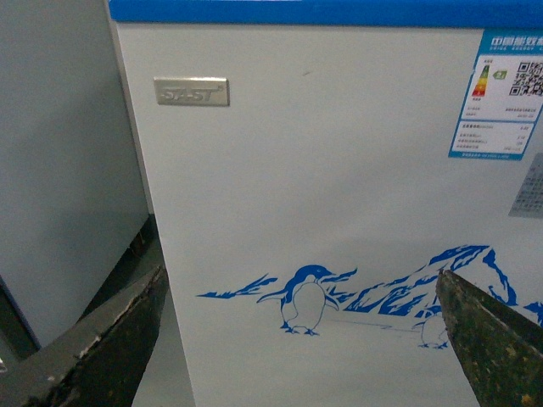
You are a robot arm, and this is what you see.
Along the tool's pointing axis, how far past the tip is the white penguin-printed chest fridge seen at (342, 150)?
A. 1740 millimeters
B. 451 millimeters
C. 230 millimeters
D. 886 millimeters
Answer: C
Does the white penguin-printed chest fridge seen at (342, 150) lie on the left-hand or right-hand side of the gripper?
A. left
B. right
Answer: B
